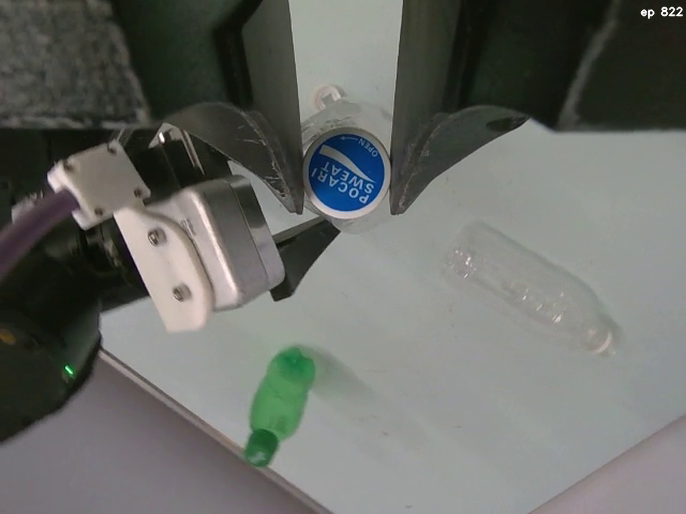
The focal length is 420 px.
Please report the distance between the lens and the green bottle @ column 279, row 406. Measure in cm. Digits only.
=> 45.4
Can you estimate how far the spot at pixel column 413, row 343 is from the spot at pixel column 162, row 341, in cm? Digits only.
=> 33.8
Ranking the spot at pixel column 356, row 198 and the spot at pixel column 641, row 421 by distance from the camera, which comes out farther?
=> spot at pixel column 641, row 421
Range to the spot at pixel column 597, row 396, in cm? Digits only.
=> 51.4
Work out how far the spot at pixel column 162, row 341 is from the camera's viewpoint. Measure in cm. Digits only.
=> 57.1
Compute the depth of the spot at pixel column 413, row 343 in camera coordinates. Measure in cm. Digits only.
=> 52.1
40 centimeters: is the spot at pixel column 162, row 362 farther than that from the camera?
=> yes
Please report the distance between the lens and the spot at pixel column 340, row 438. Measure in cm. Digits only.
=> 58.6
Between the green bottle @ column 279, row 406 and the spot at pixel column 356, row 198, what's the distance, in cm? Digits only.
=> 37.6
